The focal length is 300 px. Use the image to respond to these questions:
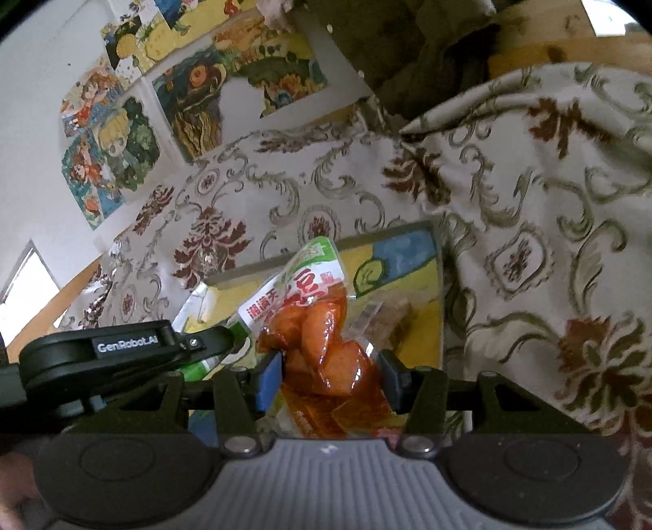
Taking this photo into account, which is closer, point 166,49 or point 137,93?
point 166,49

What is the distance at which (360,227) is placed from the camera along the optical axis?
0.40 m

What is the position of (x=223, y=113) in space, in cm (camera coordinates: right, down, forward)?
(-34.4, -54.4, 81.8)

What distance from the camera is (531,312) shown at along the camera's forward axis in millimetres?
153

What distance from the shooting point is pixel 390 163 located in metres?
0.45

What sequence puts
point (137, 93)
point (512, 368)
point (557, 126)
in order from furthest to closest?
point (137, 93)
point (557, 126)
point (512, 368)

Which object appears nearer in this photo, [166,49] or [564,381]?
[564,381]

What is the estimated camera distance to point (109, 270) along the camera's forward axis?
652mm

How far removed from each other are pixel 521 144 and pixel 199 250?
49.3 centimetres

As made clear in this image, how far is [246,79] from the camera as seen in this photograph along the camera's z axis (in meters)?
0.77

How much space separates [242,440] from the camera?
5.6 cm

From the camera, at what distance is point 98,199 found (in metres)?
0.91

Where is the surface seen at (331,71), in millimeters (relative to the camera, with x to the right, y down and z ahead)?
(4, -653, 769)

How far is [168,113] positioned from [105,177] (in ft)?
1.21

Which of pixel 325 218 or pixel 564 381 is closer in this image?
pixel 564 381

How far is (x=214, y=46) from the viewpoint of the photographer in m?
0.69

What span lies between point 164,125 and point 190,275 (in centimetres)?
70.5

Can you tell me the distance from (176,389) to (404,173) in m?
0.43

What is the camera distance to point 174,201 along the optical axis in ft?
1.93

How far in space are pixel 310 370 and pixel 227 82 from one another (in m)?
0.98

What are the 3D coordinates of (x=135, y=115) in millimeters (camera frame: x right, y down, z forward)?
(-687, -587, 778)

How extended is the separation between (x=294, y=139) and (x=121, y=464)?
616 mm

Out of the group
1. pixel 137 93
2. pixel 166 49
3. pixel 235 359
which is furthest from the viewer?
pixel 137 93
